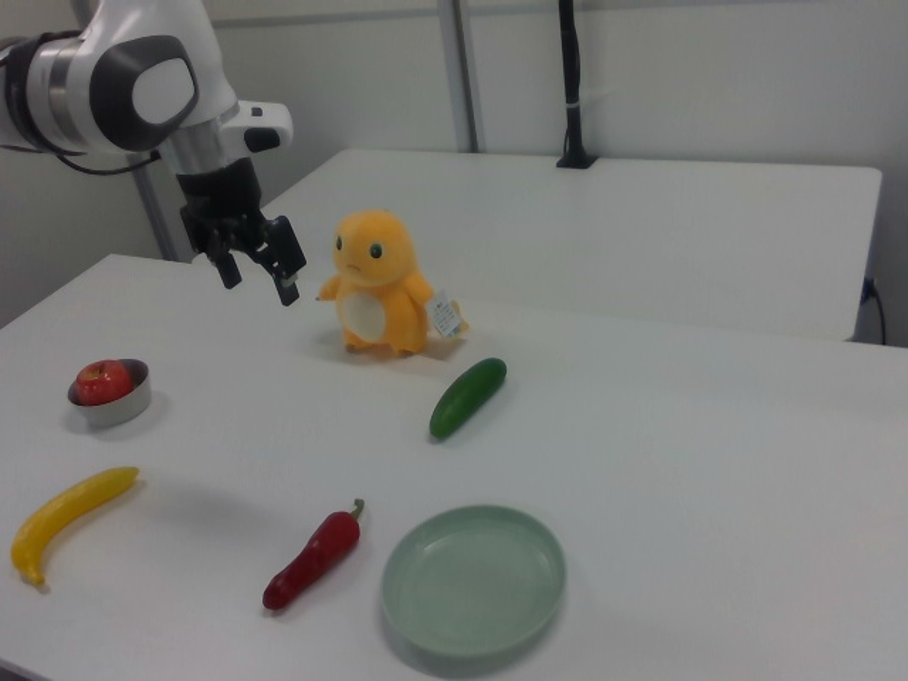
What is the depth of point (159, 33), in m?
0.735
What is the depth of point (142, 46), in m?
0.715
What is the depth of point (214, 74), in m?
0.797
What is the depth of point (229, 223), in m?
0.895
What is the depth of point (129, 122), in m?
0.707
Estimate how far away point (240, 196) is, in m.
0.860
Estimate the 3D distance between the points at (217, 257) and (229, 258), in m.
0.017
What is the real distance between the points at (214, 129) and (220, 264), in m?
0.193
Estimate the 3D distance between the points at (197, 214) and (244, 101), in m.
0.123
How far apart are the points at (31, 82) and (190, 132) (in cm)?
13.9
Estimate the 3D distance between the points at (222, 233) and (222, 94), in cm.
15.6
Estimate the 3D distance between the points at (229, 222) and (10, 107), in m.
0.230
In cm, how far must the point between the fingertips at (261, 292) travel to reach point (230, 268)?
4.9
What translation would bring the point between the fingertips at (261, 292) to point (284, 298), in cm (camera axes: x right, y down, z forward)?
3.3, 0.8, -3.8
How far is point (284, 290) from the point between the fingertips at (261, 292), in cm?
5.4
